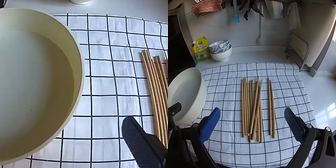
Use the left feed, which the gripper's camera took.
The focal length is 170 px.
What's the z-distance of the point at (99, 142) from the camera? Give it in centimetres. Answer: Approximately 26.1 cm.
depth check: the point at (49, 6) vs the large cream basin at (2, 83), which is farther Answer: The point at (49, 6).
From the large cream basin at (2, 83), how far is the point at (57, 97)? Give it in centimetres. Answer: Approximately 10.2 cm.
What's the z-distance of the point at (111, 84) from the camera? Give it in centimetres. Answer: Approximately 31.2 cm.
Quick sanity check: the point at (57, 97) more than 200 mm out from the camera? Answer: Yes.
